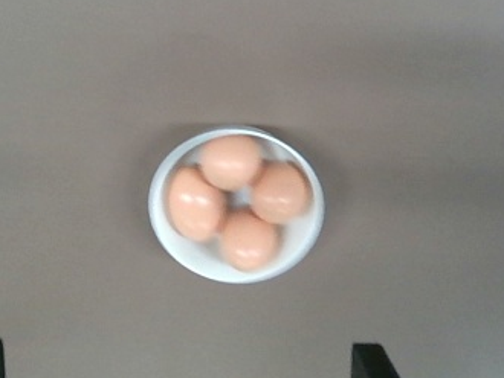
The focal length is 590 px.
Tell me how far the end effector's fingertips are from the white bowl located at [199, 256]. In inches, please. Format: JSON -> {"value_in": 11.0}
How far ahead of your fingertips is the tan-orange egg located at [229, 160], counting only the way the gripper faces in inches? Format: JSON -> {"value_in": 9.2}
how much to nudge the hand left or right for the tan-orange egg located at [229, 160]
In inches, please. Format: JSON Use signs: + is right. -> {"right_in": 0.7}
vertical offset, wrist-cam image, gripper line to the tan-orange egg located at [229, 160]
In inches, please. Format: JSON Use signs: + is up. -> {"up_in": 0.8}
